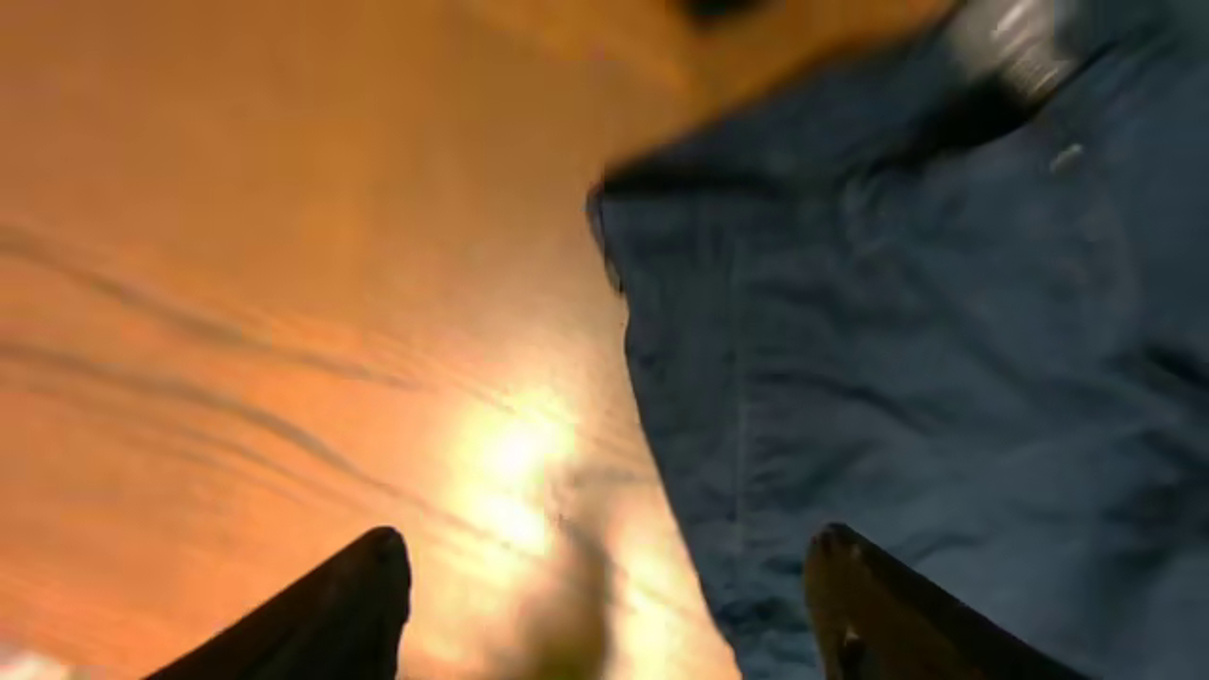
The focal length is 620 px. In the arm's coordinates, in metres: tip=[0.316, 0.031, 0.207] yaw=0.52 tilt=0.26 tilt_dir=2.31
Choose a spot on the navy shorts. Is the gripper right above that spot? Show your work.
Navy shorts: at (907, 340)
Where the gripper would land: (633, 321)
Error right in the picture ≈ 0.137 m
Error up in the picture ≈ -0.007 m
Picture right, in the arm's axes = (cos(yaw), sin(yaw)) = (cos(0.52), sin(0.52)) = (0.868, 0.497)
Picture up, in the arm's axes = (-sin(yaw), cos(yaw)) = (-0.497, 0.868)
Move = error right × picture right + error up × picture up = 0.137 × (0.868, 0.497) + (-0.007) × (-0.497, 0.868) = (0.122, 0.062) m
Goal = tip + move = (0.316, 0.031) + (0.122, 0.062) = (0.438, 0.093) m
Length of the move = √(0.122² + 0.062²) = 0.137 m
Lined up (within 0.02 m)? 0.137 ≥ 0.02, so no
